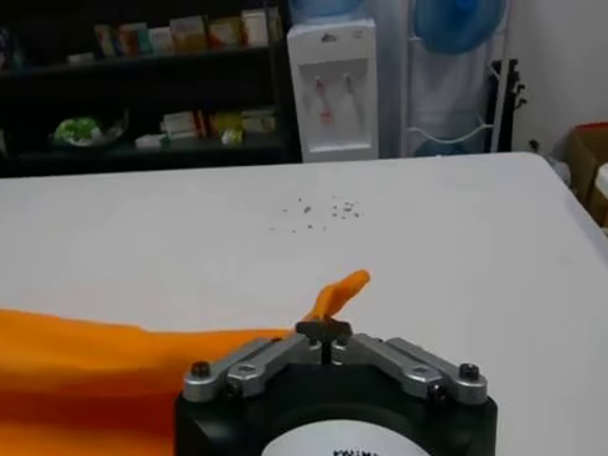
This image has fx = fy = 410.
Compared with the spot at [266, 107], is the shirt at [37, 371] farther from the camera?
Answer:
no
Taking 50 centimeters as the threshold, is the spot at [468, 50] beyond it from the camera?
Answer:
yes
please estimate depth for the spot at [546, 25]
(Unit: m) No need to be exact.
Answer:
~1.56 meters
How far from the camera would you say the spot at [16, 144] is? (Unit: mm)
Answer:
~1991 millimeters
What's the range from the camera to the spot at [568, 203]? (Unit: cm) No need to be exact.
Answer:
~49 centimeters
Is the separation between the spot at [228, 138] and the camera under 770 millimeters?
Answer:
no
